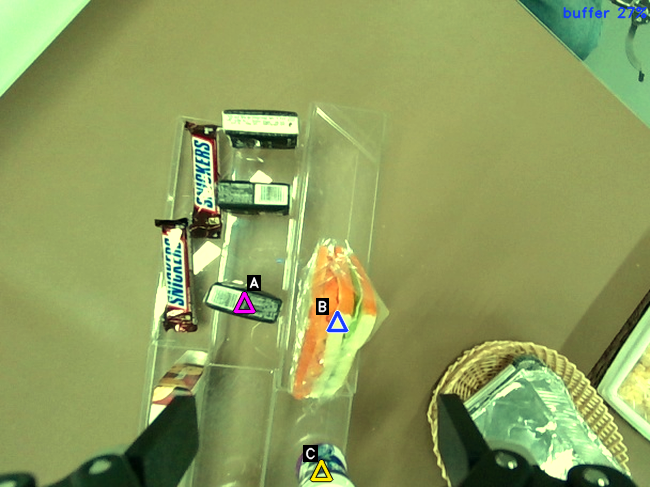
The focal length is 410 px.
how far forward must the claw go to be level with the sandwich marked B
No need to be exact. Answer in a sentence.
The forward offset of the sandwich marked B from the gripper's fingertips along the gripper's pointing direction is 6 inches.

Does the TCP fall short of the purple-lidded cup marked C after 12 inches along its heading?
nope

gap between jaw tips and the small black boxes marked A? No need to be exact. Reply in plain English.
Distance from the fingertips to the small black boxes marked A: 11 inches.

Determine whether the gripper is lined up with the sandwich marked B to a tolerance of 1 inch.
yep

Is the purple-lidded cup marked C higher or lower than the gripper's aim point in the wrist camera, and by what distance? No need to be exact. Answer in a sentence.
In the gripper frame, the vertical correction needed to align with the purple-lidded cup marked C is 6 inches down.

